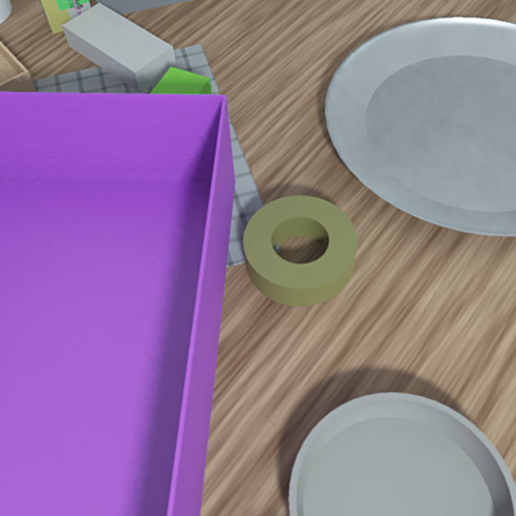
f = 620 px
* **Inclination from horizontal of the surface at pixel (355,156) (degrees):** 24
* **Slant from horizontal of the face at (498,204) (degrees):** 0
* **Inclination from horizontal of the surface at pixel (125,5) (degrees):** 90
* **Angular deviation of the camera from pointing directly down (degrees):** 34
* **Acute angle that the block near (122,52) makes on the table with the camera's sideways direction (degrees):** 42
